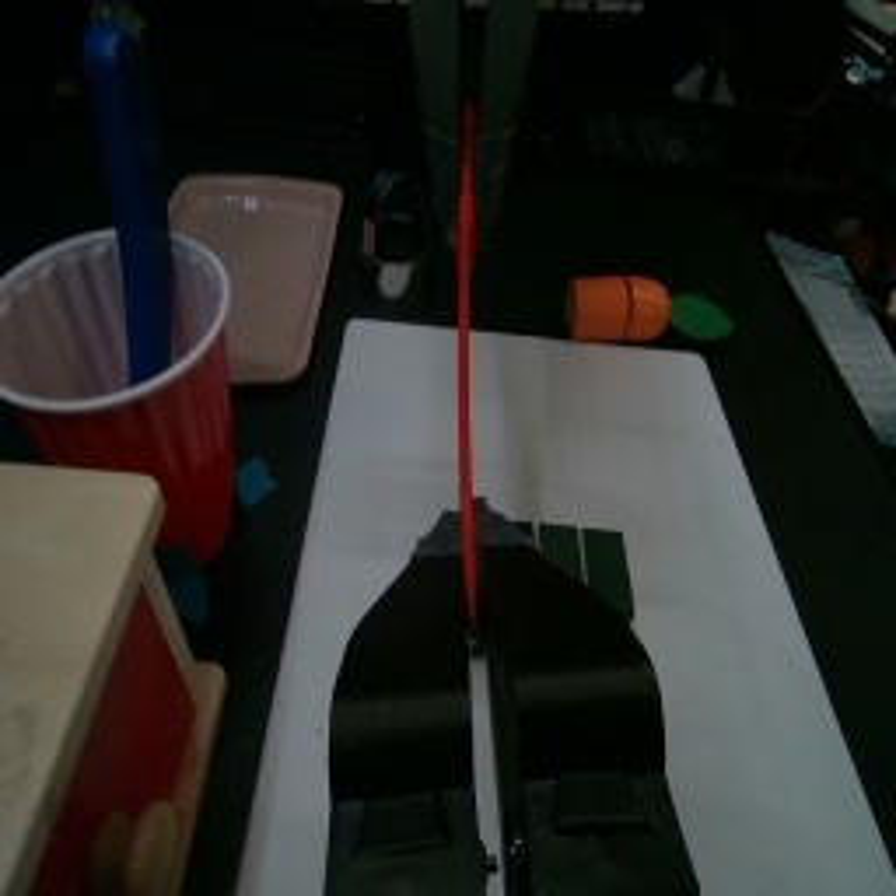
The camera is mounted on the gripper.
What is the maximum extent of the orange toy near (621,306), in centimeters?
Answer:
8.0 centimeters
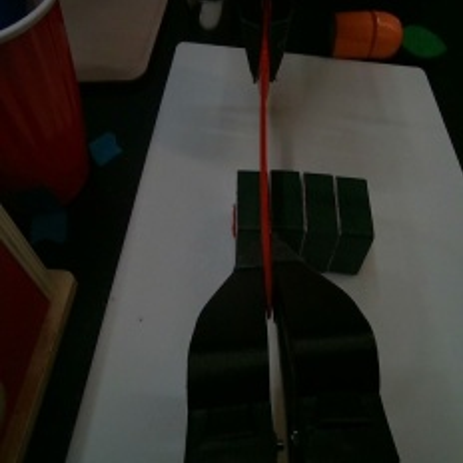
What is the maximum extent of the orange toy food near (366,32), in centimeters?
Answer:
7.7 centimeters
